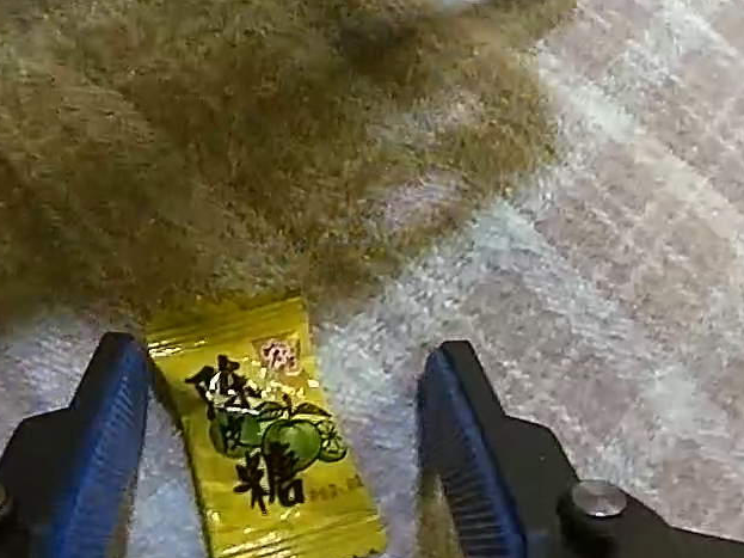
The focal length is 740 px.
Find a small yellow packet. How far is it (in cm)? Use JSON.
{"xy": [287, 508], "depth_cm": 10.8}
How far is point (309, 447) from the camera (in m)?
0.112
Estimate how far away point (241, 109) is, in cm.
14.9
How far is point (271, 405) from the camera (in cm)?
11.5
